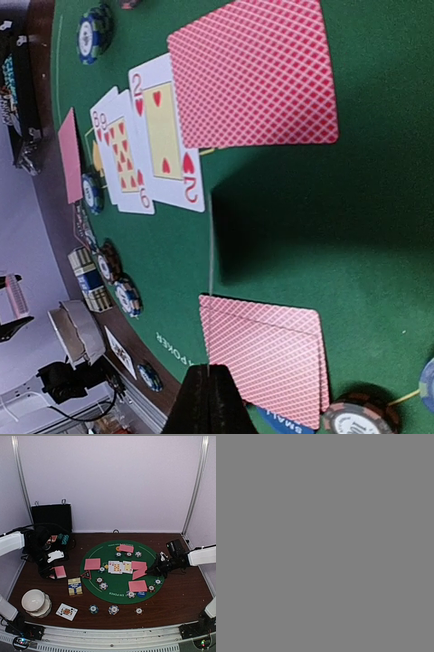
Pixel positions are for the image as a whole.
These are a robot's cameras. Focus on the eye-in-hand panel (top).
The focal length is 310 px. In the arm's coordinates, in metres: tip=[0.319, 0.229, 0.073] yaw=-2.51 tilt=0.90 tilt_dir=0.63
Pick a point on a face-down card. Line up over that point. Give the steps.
Face-down card: pixel (267, 357)
Going straight down, the gripper lands at: (310, 304)
Gap right in the image: about -0.018 m
Gap up in the image: about -0.048 m
Image right, in the arm's axes = (cos(yaw), sin(yaw)) = (cos(-2.51), sin(-2.51)) = (-0.807, -0.590)
Image up, in the arm's axes = (-sin(yaw), cos(yaw)) = (0.590, -0.807)
Move = gap right * image right + gap up * image up = -0.018 * (-0.807, -0.590) + (-0.048) * (0.590, -0.807) = (-0.014, 0.049) m
Target = tip + move = (0.319, 0.229) + (-0.014, 0.049) = (0.305, 0.278) m
Length of the move = sqrt((-0.014)^2 + 0.049^2) = 0.051 m
Lined up already (within 0.02 m)? 0.051 >= 0.02, so no
